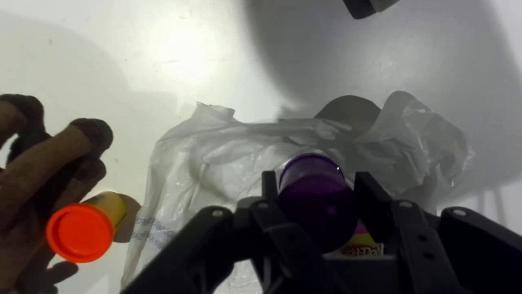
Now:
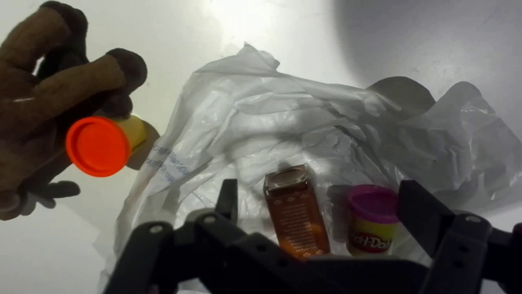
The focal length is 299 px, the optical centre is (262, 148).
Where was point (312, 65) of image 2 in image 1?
[264, 105]
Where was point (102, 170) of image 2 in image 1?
[88, 255]
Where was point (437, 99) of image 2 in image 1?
[381, 109]
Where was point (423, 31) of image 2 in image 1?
[352, 53]
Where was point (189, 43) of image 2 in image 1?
[147, 113]
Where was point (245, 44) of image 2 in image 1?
[198, 103]
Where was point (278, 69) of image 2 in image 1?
[234, 116]
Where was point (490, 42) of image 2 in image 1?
[411, 49]
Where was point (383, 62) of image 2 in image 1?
[326, 87]
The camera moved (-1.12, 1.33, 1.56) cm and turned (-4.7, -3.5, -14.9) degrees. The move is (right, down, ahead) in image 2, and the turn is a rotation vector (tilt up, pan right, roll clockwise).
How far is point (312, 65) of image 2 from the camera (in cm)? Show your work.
Same point in image 1: (264, 105)
Lens distortion: small
Without the rotation = (264, 105) rotated by (4.7, 3.5, 14.9) degrees = (297, 84)
Disparity in y = 84 − 65 = 19 px
Pixels from centre = 84 − 148 = -64 px
Depth = (focal length × move down − pixels from centre × move ahead) / disparity = (299 × 1.33 − (-64) × 1.56) / 19 = (397.67 − (-99.84)) / 19 = 497.51 / 19 = 26.2 cm
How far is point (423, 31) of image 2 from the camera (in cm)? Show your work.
Same point in image 1: (352, 53)
Lens distortion: small
Without the rotation = (352, 53) rotated by (4.7, 3.5, 14.9) degrees = (401, 53)
Disparity in x = 401 − 423 = -22 px
Pixels from centre = 401 − 262 = 139 px
Depth = (focal length × move right − pixels from centre × move ahead) / disparity = (299 × (-1.12) − 139 × 1.56) / (-22) = (-334.88 − 216.84) / (-22) = -551.72 / (-22) = 25.1 cm
